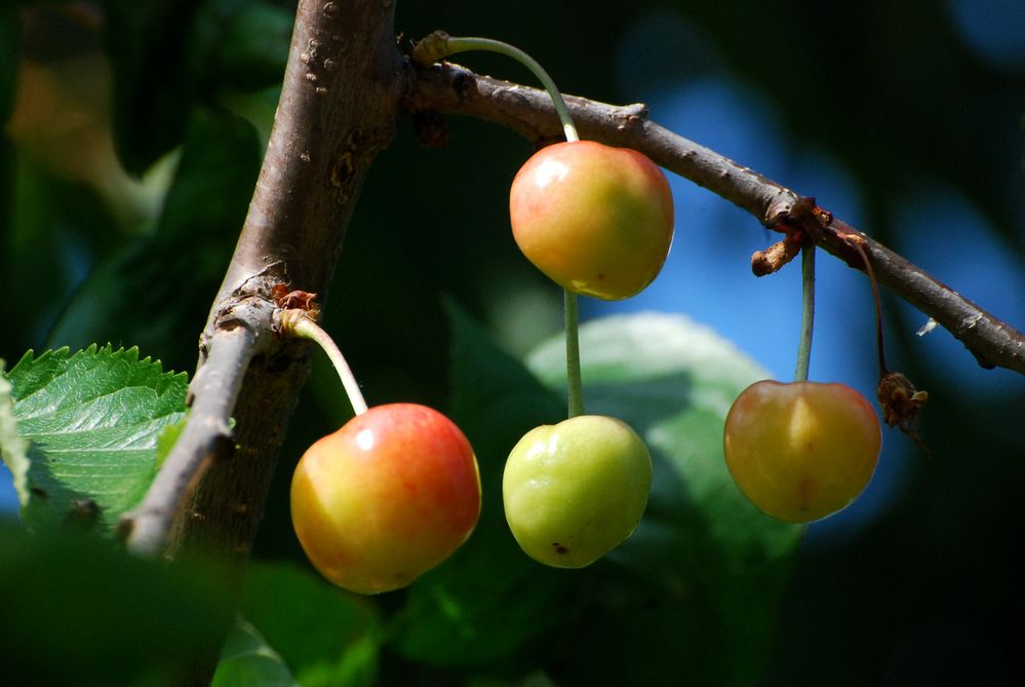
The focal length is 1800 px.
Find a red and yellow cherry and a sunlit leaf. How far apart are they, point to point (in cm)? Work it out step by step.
Red and yellow cherry: pixel (386, 498), depth ≈ 19.5 cm
Sunlit leaf: pixel (91, 428), depth ≈ 20.8 cm
Offset across the image ≈ 3.6 cm
Depth offset = 20.8 − 19.5 = 1.3 cm
Straight-line distance = √(offset across the image² + depth offset²) = √(3.6² + 1.3²) = 3.8 cm
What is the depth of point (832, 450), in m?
0.21
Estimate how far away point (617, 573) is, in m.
0.30
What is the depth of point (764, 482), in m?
0.22
